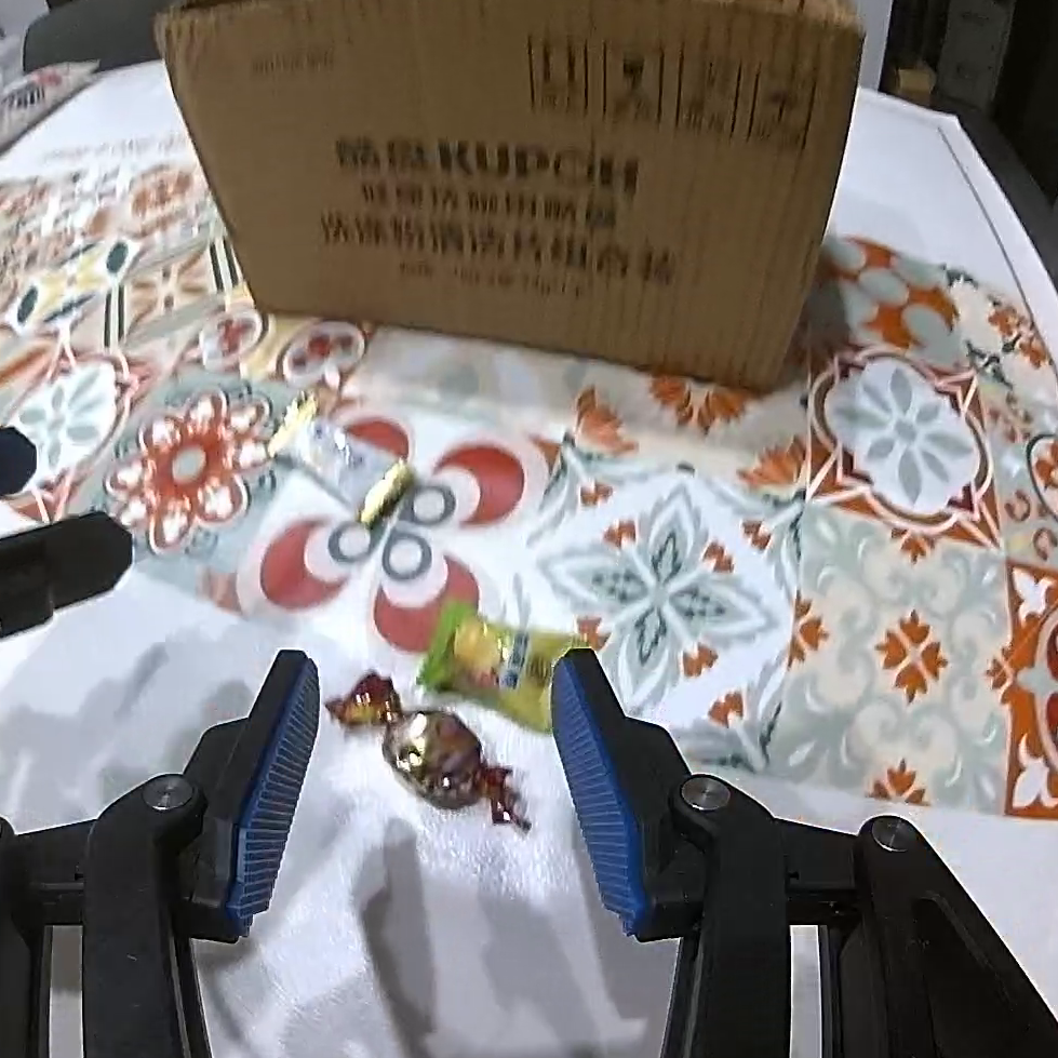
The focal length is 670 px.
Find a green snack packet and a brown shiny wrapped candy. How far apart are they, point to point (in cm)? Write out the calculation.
Green snack packet: at (498, 663), depth ≈ 18.1 cm
Brown shiny wrapped candy: at (436, 754), depth ≈ 16.6 cm
Offset in the image plane ≈ 2.8 cm
Depth offset = 18.1 − 16.6 = 1.5 cm
Distance = √(offset in the image plane² + depth offset²) = √(2.8² + 1.5²) = 3.2 cm
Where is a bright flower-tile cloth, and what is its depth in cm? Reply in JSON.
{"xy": [911, 432], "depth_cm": 22.1}
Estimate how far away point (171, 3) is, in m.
0.710
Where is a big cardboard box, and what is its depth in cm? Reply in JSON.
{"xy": [510, 141], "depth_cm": 18.7}
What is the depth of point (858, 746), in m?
0.161
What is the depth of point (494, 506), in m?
0.228
